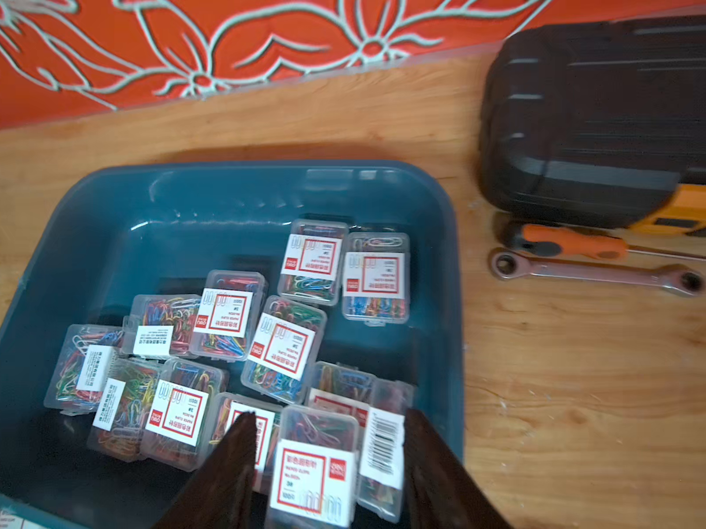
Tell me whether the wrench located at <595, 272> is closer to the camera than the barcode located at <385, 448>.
No.
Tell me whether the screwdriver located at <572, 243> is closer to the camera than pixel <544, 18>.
Yes.
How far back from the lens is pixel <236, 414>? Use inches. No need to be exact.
9 in.
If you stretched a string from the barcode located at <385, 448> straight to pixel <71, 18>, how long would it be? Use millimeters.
524 mm.
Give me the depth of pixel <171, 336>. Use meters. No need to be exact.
0.25 m.
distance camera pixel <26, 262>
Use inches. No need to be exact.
13 in.
